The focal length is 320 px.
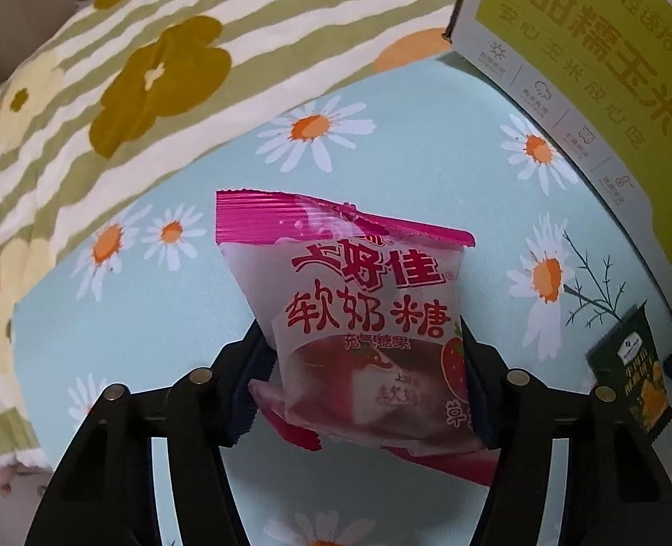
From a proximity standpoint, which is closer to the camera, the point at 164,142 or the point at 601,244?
the point at 601,244

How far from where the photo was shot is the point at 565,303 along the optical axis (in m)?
0.12

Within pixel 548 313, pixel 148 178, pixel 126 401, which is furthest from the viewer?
pixel 148 178

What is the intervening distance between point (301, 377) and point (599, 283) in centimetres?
15.5

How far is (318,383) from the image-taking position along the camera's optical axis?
0.08 metres

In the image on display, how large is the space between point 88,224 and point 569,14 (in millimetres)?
470

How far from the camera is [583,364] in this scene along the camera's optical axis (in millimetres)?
119

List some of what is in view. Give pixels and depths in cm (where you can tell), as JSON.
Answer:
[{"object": "daisy-print cloth", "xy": [155, 311], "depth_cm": 12.9}, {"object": "green striped flower blanket", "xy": [103, 74]}]

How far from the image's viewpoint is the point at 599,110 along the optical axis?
95mm

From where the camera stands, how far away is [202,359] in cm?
12.5

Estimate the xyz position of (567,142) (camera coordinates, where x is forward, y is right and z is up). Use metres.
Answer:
(0.128, 0.126, 0.068)

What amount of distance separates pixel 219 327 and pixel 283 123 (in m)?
0.11

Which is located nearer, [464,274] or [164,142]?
[464,274]

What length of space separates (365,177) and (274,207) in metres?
0.05

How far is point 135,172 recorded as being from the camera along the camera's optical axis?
32.5cm

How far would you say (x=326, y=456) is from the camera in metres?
0.12

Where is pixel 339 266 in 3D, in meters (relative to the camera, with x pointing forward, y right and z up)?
(0.098, 0.001, 0.002)

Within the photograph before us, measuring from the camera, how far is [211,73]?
0.37 m
